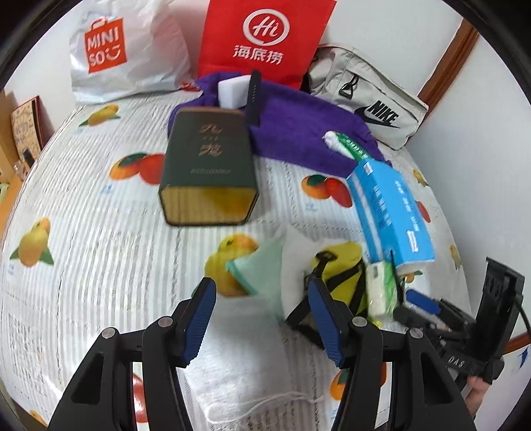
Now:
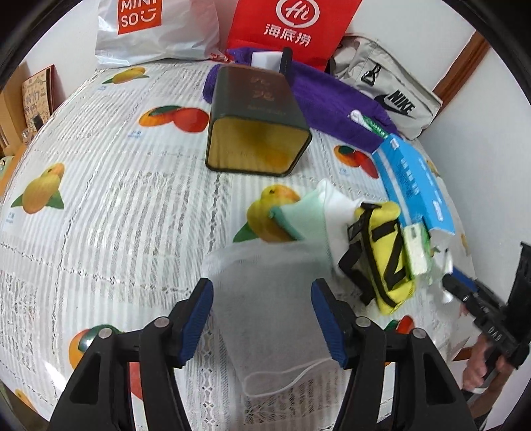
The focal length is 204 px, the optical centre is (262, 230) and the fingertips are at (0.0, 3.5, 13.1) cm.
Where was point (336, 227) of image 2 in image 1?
[291, 277]
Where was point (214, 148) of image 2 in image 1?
[169, 208]
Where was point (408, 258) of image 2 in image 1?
[367, 300]
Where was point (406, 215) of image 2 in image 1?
[378, 247]
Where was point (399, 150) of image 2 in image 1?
[372, 175]
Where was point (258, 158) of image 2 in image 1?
[216, 209]
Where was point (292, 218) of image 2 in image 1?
[246, 272]
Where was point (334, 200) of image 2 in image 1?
[293, 246]
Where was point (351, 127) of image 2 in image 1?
[321, 154]
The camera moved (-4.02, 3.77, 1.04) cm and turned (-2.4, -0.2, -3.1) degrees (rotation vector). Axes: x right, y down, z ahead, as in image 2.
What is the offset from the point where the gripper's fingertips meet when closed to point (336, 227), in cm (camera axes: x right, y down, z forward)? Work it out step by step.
In image 1: (291, 277)
Lens distortion: small
With the camera's turn undone = (291, 277) rotated by (2.4, 0.2, 3.1) degrees = (289, 270)
Shift in x = 289 − 336 = -47 px
Pixels from centre = 289 − 262 = 27 px
Depth = (focal length × move right − pixels from centre × move ahead) / shift = (204 × (-4.02) − 27 × 1.04) / (-47) = (-820.08 − 28.08) / (-47) = -848.16 / (-47) = 18.0 cm
Right of the camera ≈ 6.9 cm
Down from the camera ≈ -0.3 cm
Offset = (right, down, depth) − fingertips = (6.9, -0.3, 18.0) − (0.0, 3.5, 13.1) = (6.9, -3.8, 4.9) cm
Between the fingers? no
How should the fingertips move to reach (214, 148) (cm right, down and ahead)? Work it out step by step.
In image 1: (169, 208)
Lens distortion: too large to triangulate
Depth ≈ 15.1 cm
Right of the camera ≈ -3.9 cm
Down from the camera ≈ -6.6 cm
Offset = (right, down, depth) − fingertips = (-3.9, -6.6, 15.1) − (0.0, 3.5, 13.1) = (-3.9, -10.1, 2.0) cm
Between the fingers? no
